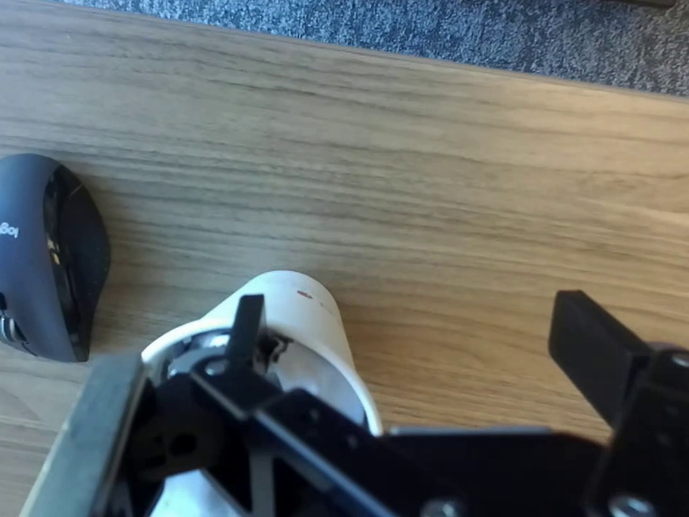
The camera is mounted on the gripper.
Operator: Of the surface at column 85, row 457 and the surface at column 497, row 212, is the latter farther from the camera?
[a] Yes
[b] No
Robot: a
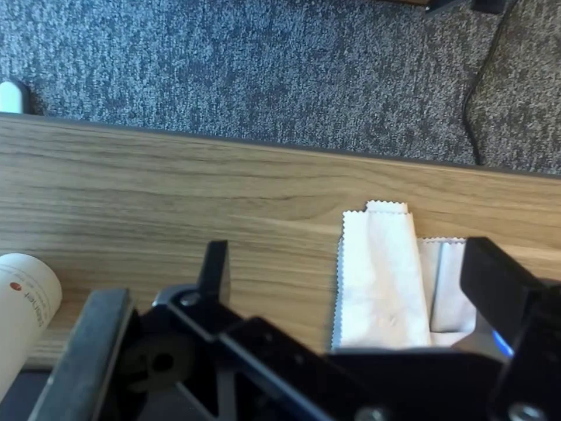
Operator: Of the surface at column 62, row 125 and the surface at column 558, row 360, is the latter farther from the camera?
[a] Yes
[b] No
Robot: b
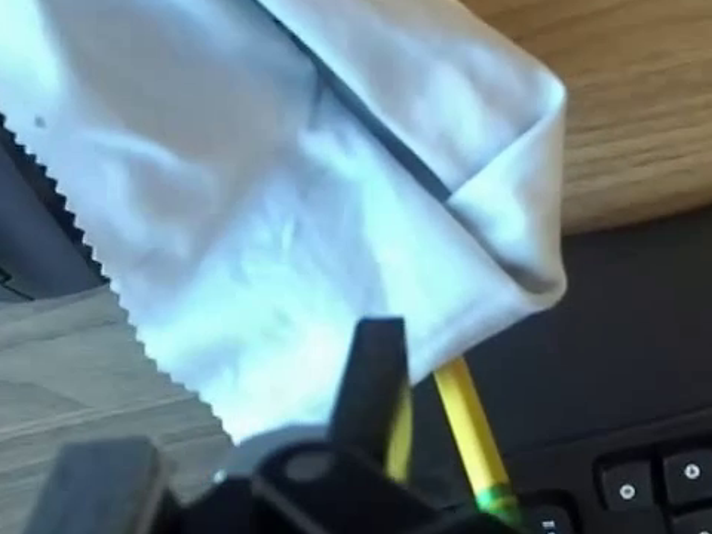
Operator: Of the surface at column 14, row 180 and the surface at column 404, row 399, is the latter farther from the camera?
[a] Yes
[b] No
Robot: b
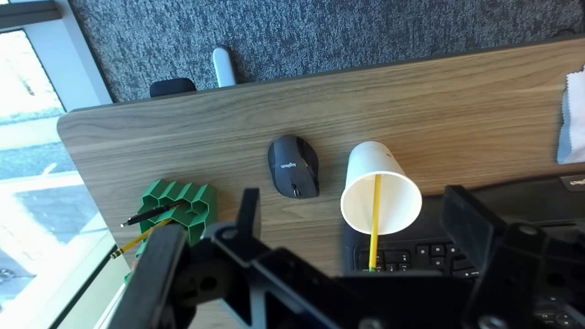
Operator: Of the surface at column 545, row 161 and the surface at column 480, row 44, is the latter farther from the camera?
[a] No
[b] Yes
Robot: b
